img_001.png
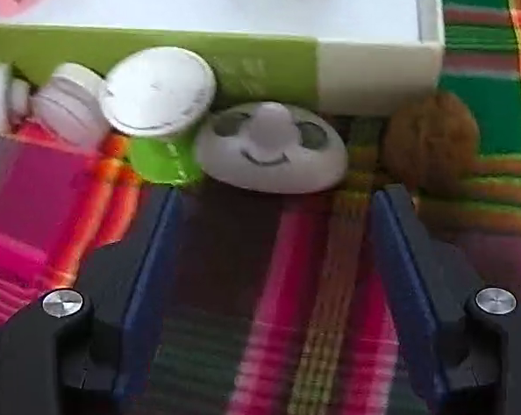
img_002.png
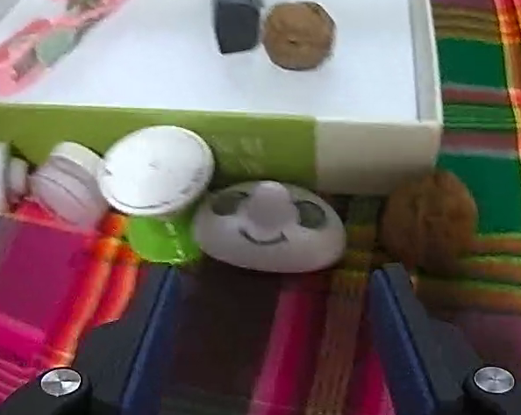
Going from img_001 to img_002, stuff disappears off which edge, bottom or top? Bottom
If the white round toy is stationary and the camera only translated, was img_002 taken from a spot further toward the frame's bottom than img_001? No
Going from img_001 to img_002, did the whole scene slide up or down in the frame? Down
